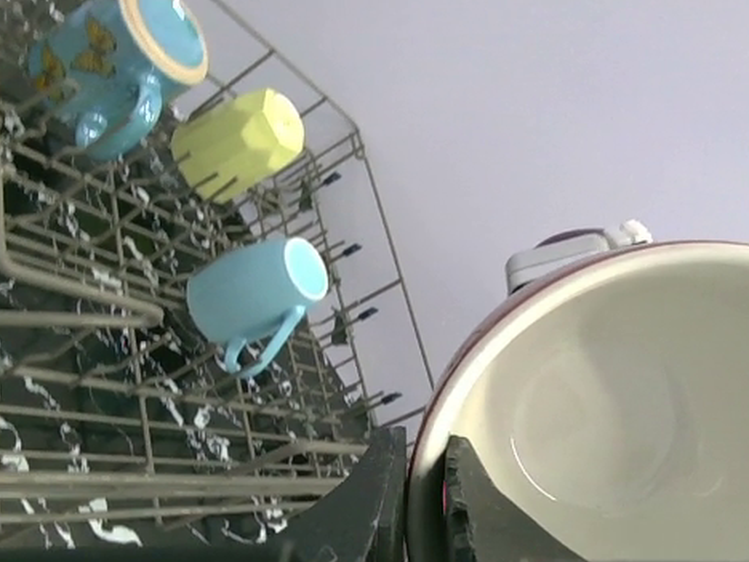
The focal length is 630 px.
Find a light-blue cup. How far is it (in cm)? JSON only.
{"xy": [261, 287], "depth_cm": 52.6}
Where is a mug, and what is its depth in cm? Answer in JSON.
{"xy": [247, 138], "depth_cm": 58.7}
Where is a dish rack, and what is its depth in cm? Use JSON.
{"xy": [84, 421], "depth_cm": 45.7}
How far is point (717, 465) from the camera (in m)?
0.167
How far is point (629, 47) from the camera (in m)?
0.647
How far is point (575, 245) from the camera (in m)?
0.259
